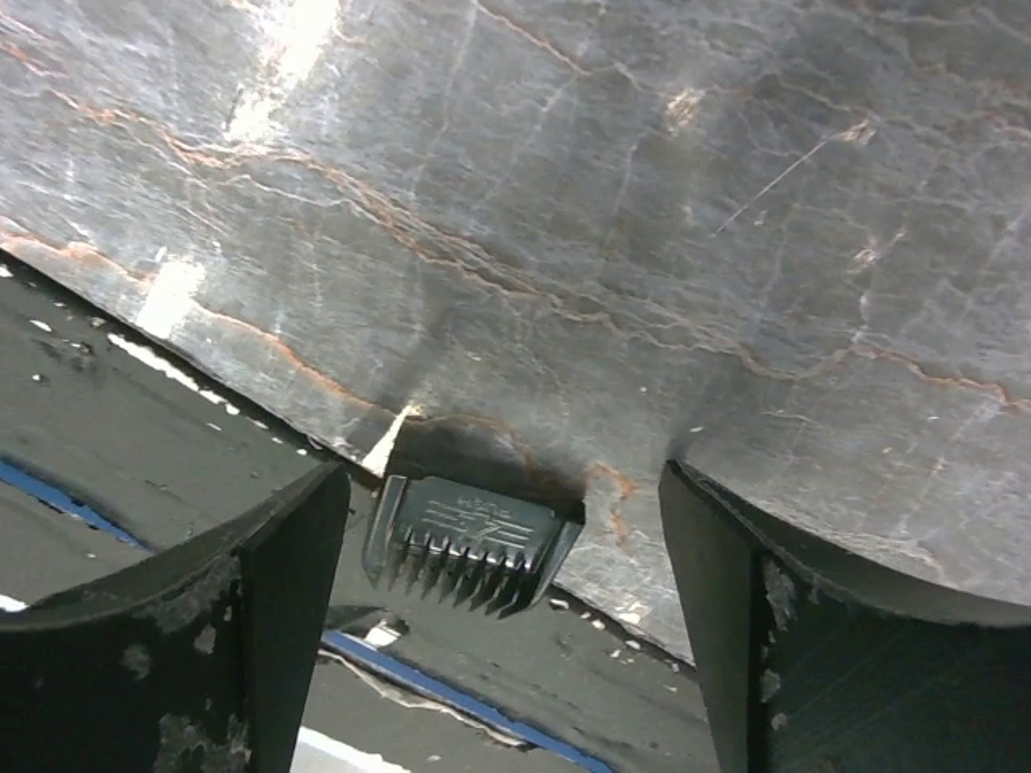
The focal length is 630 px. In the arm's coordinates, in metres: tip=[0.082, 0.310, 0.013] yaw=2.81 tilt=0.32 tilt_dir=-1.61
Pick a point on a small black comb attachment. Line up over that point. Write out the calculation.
Small black comb attachment: at (471, 543)
Going straight down, the gripper lands at: (504, 475)
Error right in the image ≈ -0.007 m
Error up in the image ≈ -0.012 m
Image right, in the arm's axes = (cos(yaw), sin(yaw)) = (cos(2.81), sin(2.81)) = (-0.946, 0.326)
Image up, in the arm's axes = (-sin(yaw), cos(yaw)) = (-0.326, -0.946)
Move = error right × image right + error up × image up = -0.007 × (-0.946, 0.326) + (-0.012) × (-0.326, -0.946) = (0.011, 0.009) m
Target = tip + move = (0.082, 0.310) + (0.011, 0.009) = (0.093, 0.319) m
Length of the move = √(0.011² + 0.009²) = 0.014 m
Already lined up (within 0.02 m)? 0.014 < 0.02, so yes
